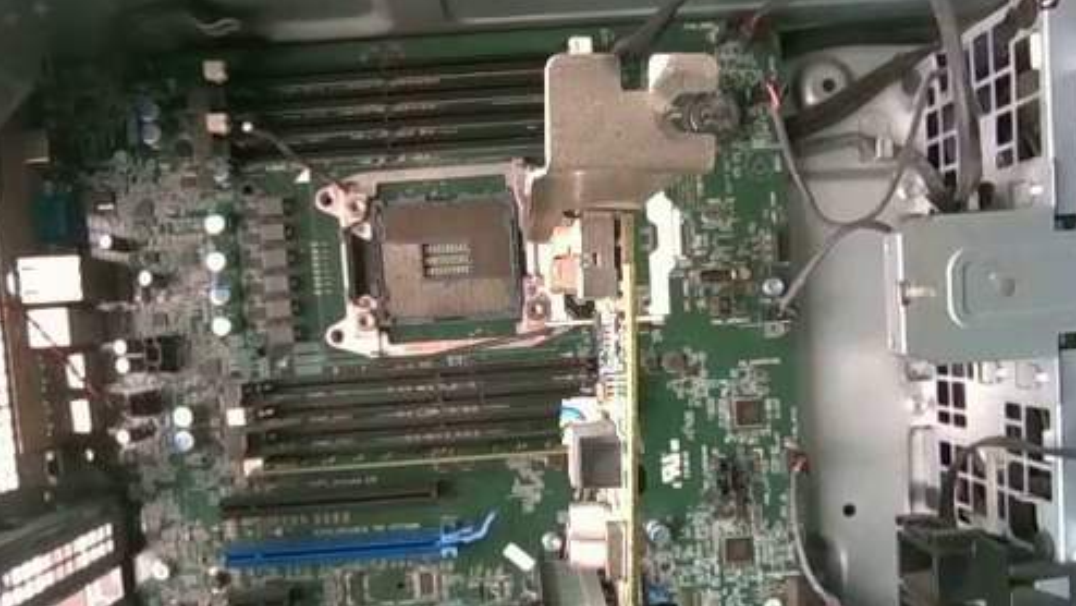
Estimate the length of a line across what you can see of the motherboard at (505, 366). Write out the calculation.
Real size ≈ 28.8 cm
Edge pixels: (97, 418), (787, 331)
Size in pixels = √((787 − 97)² + (418 − 331)²) = 695 px
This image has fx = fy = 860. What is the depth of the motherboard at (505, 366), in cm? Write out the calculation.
Depth = focal length × real size ÷ size in pixels = 860 × 28.8 ÷ 695 = 35.6 cm
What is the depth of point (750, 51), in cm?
35.2
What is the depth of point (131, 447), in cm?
35.6
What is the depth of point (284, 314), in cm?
34.9
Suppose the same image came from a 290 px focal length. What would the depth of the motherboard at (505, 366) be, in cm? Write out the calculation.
Depth = focal length × real size ÷ size in pixels = 290 × 28.8 ÷ 695 = 12.0 cm
